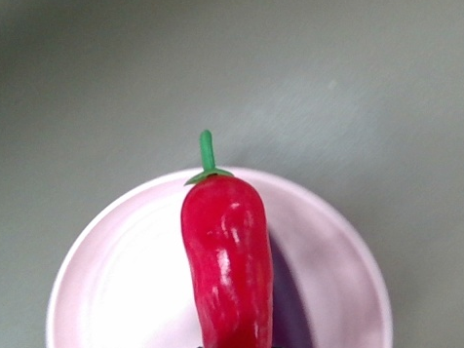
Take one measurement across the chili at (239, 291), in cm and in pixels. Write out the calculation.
Actual span ~ 2.9 cm
Edge pixels: (194, 296), (272, 289)
Span in the image = sqrt((272 - 194)**2 + (296 - 289)**2) = 78 px
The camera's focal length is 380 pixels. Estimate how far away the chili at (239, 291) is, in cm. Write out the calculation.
Distance = focal length * actual span / span in the image = 380 * 2.9 / 78 = 14.1 cm
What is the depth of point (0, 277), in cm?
24.0
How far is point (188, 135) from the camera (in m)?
0.231
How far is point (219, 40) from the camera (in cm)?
22.5
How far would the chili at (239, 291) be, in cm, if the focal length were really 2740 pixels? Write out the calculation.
Distance = focal length * actual span / span in the image = 2740 * 2.9 / 78 = 101.9 cm
